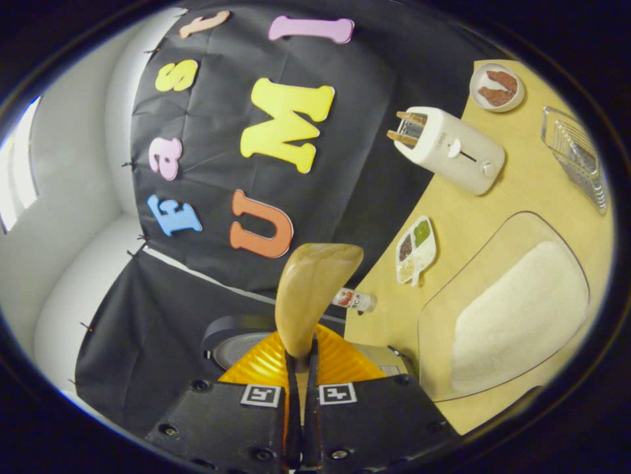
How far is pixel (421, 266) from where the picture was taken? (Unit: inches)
18.2in
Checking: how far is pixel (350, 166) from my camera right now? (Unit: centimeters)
64.9cm
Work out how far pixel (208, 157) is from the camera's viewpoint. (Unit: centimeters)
73.8cm
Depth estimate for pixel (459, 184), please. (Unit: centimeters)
31.1cm
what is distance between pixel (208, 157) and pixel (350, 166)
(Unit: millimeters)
574mm
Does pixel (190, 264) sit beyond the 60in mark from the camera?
no
